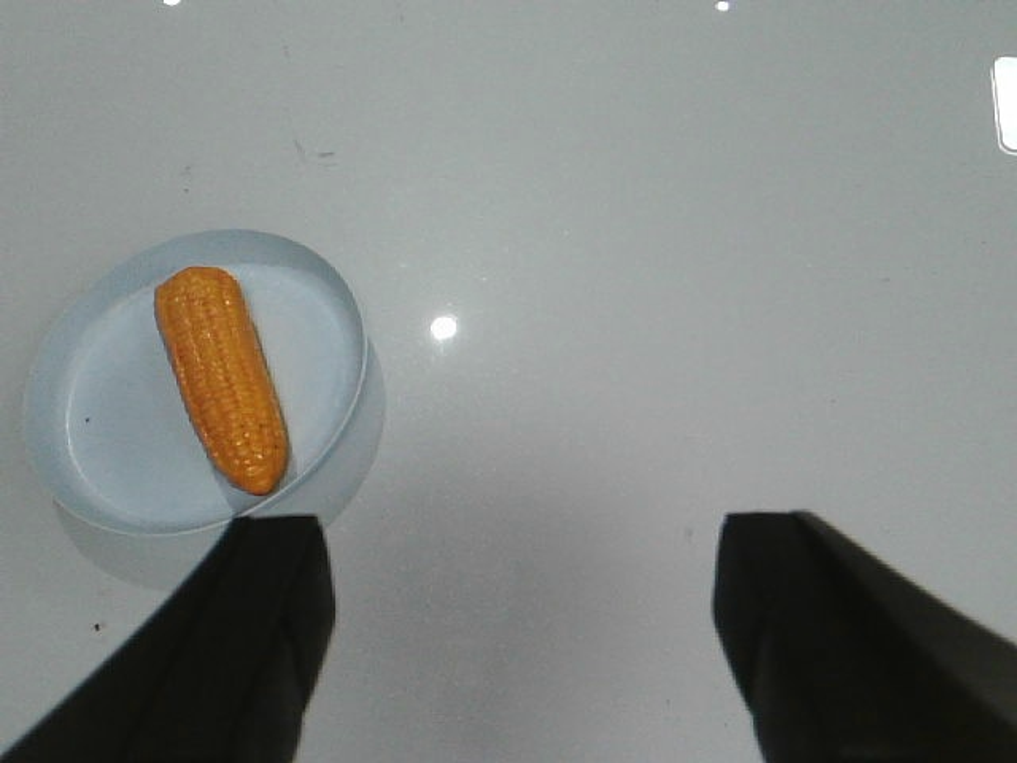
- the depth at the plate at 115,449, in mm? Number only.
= 422
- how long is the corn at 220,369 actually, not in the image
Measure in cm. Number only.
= 12.8
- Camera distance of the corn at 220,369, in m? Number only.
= 0.397
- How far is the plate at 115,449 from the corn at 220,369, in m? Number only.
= 0.081
